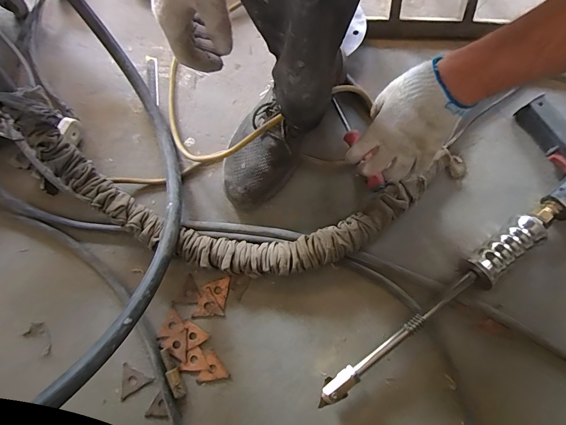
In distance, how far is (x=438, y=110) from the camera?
369mm

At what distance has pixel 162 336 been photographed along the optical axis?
0.456 meters

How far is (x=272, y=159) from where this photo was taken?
0.468 m

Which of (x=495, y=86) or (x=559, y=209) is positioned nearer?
(x=495, y=86)

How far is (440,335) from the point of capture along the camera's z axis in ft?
1.460

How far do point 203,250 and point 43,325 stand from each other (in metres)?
0.232

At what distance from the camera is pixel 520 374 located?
42.9 cm

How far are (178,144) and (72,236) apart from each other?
194mm

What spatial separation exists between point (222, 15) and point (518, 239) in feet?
1.422

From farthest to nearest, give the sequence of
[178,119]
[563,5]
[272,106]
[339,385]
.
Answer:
1. [178,119]
2. [272,106]
3. [339,385]
4. [563,5]

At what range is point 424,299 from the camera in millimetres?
449

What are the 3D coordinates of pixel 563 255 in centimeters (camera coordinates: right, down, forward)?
(37.7, 5.7, 47.2)

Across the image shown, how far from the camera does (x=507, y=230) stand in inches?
17.94

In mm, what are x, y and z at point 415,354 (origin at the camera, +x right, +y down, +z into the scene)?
(167, 178, 441)

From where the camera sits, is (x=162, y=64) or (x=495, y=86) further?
(x=162, y=64)

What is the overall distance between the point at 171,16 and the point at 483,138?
0.453 metres

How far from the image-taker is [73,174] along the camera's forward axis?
16.86 inches

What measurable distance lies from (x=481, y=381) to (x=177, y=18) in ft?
1.728

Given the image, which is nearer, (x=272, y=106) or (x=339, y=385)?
(x=339, y=385)

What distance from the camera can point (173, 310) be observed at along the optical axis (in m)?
0.464

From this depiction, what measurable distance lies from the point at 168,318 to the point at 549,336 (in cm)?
48.7

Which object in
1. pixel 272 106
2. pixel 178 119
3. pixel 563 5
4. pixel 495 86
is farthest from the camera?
pixel 178 119

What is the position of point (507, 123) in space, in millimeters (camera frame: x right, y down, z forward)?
(336, -133, 525)
